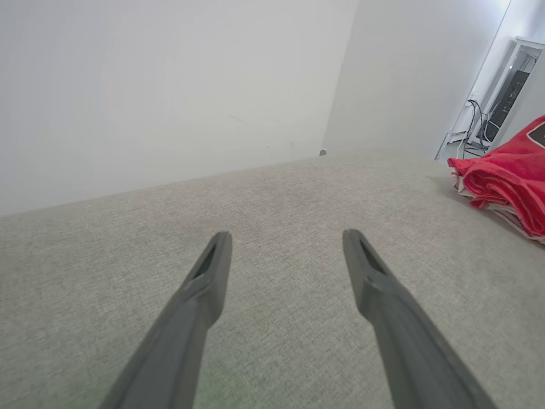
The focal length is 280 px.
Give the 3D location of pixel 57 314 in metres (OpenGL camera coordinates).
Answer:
(-0.118, -0.060, -0.158)

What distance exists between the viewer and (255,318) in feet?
0.549

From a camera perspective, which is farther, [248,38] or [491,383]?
[248,38]

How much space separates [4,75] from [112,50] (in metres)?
0.110

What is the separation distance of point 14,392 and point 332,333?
155 millimetres

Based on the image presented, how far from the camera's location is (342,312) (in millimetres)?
177

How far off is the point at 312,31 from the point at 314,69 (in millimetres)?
72

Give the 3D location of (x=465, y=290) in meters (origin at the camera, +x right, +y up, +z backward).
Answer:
(0.150, -0.067, -0.209)

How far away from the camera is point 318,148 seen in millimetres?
692

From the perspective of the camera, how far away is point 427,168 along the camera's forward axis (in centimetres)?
42.4

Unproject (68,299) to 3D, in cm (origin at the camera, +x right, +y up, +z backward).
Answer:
(-11.8, -5.4, -16.7)

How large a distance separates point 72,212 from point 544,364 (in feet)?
1.195

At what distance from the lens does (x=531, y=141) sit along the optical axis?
1.055 feet

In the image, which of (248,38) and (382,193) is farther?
(248,38)

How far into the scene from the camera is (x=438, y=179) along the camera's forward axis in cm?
39.1

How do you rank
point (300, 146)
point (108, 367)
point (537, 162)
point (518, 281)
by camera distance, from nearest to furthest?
point (108, 367)
point (518, 281)
point (537, 162)
point (300, 146)

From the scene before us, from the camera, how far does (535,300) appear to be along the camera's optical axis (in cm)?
21.3

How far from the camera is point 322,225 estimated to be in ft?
0.826

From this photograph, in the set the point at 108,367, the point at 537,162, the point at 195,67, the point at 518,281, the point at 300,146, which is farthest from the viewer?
the point at 300,146

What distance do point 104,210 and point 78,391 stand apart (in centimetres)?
15.1

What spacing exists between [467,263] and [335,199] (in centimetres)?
13.4

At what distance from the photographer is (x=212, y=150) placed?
0.498m

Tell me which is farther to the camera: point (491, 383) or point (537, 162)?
point (537, 162)
